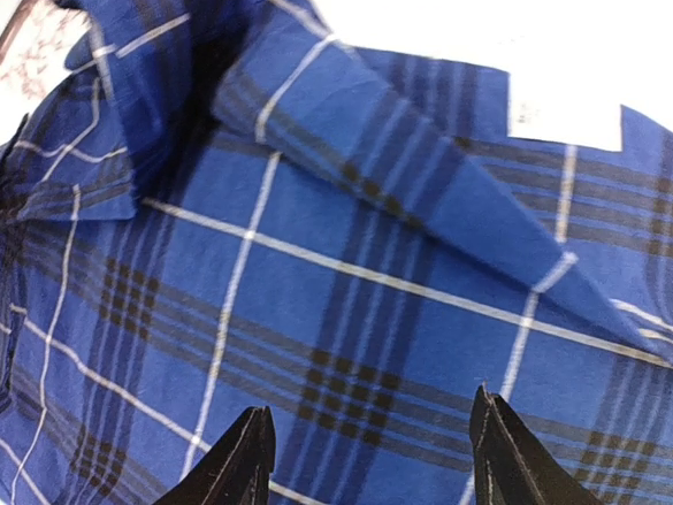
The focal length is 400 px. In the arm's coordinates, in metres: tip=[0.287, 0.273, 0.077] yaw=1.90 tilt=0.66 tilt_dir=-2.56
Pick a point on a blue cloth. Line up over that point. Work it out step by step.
Blue cloth: at (259, 212)
Going straight down, the gripper lands at: (390, 379)
Offset right in the picture ≈ -0.059 m
Offset up in the picture ≈ 0.073 m
Picture right, in the arm's axes = (cos(yaw), sin(yaw)) = (cos(1.90), sin(1.90)) = (-0.323, 0.946)
Picture up, in the arm's axes = (-sin(yaw), cos(yaw)) = (-0.946, -0.323)
Move = offset right × picture right + offset up × picture up = -0.059 × (-0.323, 0.946) + 0.073 × (-0.946, -0.323) = (-0.050, -0.079) m
New position = tip + move = (0.287, 0.273) + (-0.050, -0.079) = (0.237, 0.194) m
Length of the move = √((-0.050)² + (-0.079)²) = 0.093 m
Lined up before the move (within 0.02 m)? 0.093 ≥ 0.02, so no
